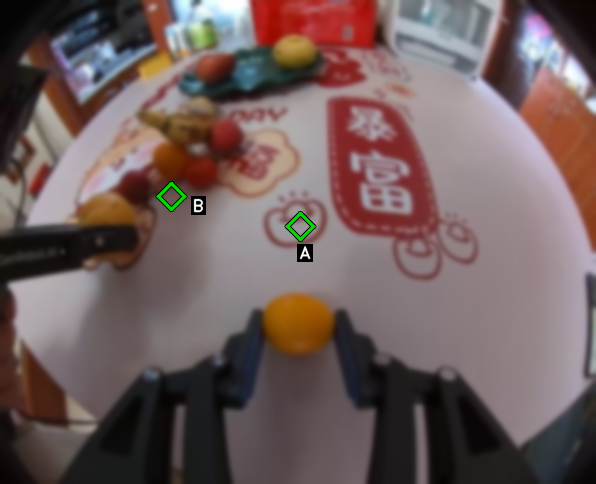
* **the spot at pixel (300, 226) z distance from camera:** 159 mm
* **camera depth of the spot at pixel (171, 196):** 178 mm
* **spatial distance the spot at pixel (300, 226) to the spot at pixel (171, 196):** 123 mm
